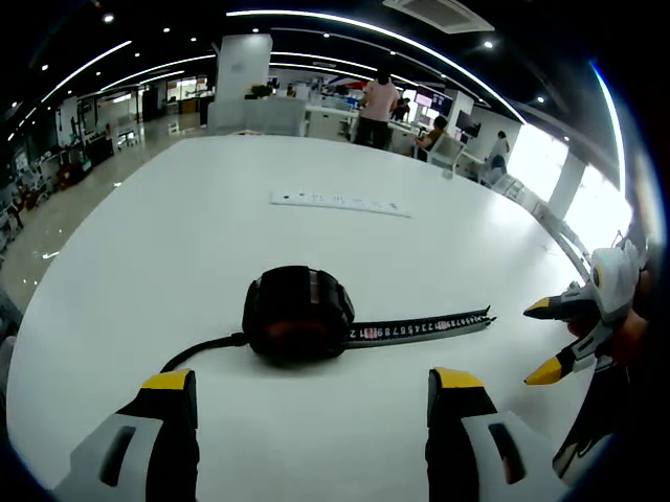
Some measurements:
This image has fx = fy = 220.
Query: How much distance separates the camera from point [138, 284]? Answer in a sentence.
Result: The camera is separated from point [138, 284] by 20.7 centimetres.
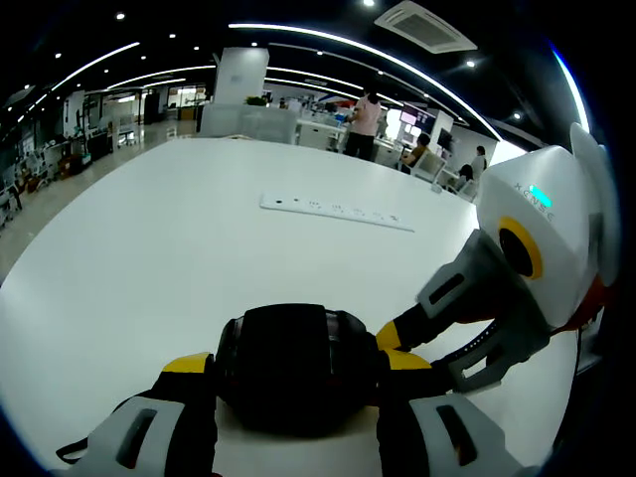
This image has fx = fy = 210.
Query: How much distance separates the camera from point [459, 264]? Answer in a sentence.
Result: The camera is separated from point [459, 264] by 11.1 centimetres.
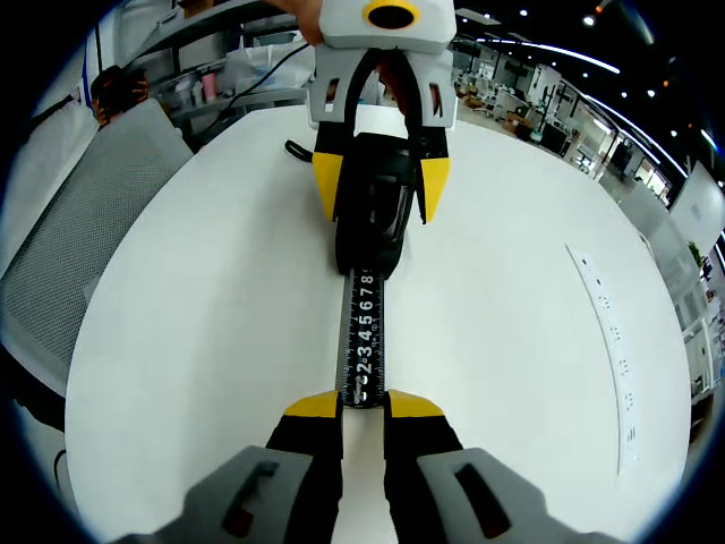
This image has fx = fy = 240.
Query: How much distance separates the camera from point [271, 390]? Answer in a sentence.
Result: The camera is separated from point [271, 390] by 12.3 centimetres.
